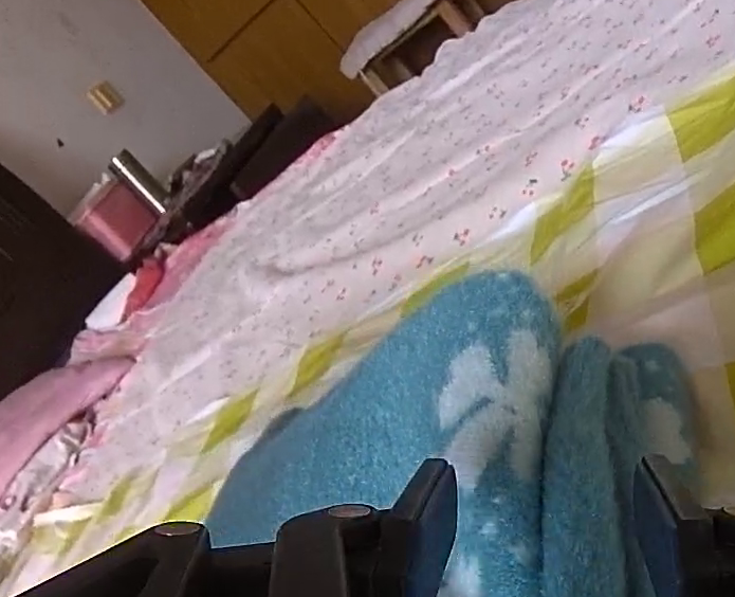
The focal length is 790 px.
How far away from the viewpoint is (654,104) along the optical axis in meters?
0.47

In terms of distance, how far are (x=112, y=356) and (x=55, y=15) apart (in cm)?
139.2

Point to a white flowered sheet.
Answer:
[648, 64]

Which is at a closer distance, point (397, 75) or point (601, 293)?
point (601, 293)

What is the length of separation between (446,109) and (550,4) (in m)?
0.23

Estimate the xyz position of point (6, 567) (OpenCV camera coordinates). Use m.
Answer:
(-0.499, 0.350, 0.941)

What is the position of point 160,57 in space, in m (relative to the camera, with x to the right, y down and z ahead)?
(-0.695, -0.758, 2.424)

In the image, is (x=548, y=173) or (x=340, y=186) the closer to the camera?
(x=548, y=173)

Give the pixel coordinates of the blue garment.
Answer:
[479,392]

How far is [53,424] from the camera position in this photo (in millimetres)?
1135

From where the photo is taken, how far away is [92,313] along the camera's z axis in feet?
5.21

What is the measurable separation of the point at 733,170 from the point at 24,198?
5.451 ft

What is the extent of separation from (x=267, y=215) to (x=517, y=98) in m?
0.62

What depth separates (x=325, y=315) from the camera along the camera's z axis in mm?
668

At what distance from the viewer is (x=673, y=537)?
95mm

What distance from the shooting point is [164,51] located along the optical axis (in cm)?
245.6

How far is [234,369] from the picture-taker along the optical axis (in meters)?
0.77

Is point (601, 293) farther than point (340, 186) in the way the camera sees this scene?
No

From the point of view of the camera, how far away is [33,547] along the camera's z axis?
2.853 ft
